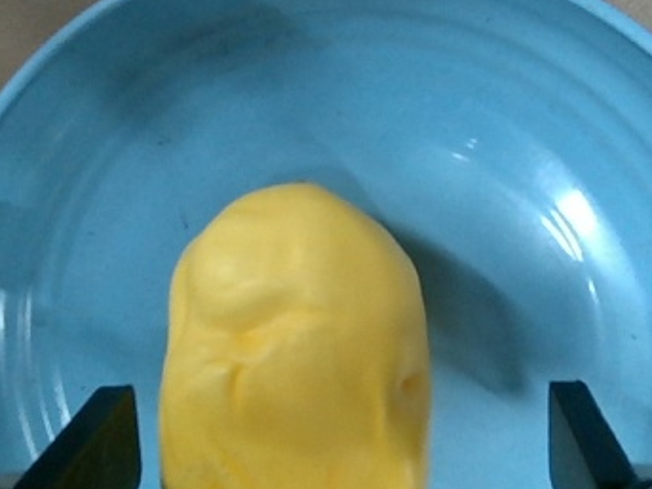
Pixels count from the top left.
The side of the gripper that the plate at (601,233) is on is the right.
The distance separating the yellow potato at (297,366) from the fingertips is 1.9 in.
